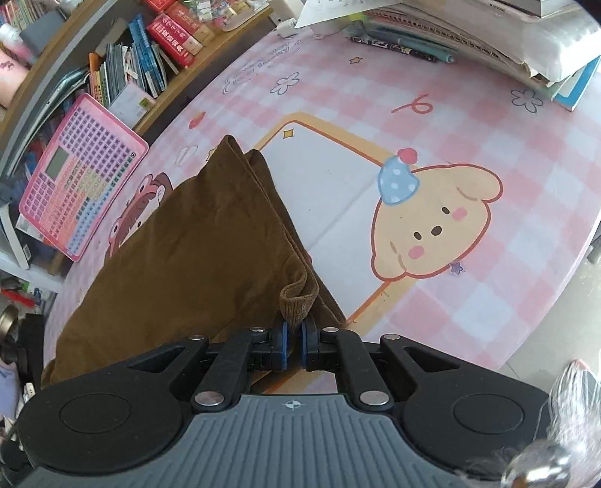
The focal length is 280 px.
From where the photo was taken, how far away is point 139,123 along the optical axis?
49.2 centimetres

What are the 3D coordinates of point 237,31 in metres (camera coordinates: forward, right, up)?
(0.442, -0.110, 0.453)

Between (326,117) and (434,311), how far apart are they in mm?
197

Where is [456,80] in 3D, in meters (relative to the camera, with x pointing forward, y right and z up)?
(0.181, 0.146, 0.150)

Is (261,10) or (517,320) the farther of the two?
(261,10)

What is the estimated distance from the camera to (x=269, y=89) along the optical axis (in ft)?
1.060

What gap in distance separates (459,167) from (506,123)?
0.062m

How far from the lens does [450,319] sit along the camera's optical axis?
0.131m

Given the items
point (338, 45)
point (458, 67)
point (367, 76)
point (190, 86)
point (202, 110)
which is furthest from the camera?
point (190, 86)

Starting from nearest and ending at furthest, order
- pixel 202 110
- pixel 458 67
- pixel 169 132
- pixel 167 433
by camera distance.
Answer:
pixel 167 433, pixel 458 67, pixel 202 110, pixel 169 132

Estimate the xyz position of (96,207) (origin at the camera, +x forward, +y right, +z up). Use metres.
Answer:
(0.481, -0.406, 0.090)

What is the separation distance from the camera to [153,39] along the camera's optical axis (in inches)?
16.22

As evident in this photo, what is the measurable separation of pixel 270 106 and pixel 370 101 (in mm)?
130

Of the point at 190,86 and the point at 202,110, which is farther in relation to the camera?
the point at 190,86

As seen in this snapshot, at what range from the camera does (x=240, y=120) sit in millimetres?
325

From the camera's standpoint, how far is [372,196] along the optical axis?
0.186m

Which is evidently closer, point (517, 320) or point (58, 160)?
point (517, 320)

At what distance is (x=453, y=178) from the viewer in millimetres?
158

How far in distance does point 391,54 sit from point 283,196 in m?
0.205

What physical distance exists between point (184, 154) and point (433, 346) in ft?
1.273

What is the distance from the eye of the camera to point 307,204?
0.214 meters

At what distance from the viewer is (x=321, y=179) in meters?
0.216

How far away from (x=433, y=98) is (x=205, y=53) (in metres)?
0.513
